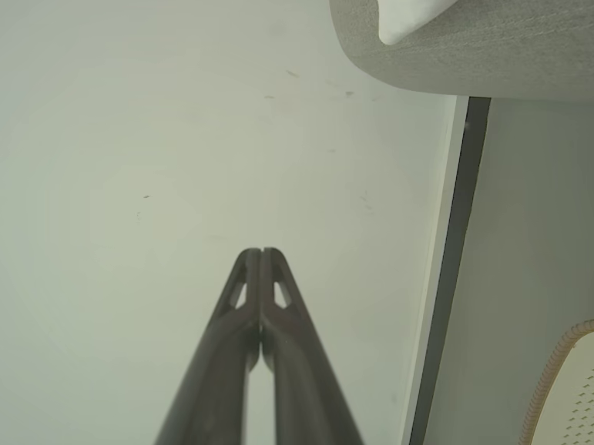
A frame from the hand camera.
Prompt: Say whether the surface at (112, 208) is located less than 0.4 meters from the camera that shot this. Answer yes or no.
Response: No

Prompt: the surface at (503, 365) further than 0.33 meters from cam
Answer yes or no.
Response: Yes

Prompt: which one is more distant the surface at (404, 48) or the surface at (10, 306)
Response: The surface at (10, 306)

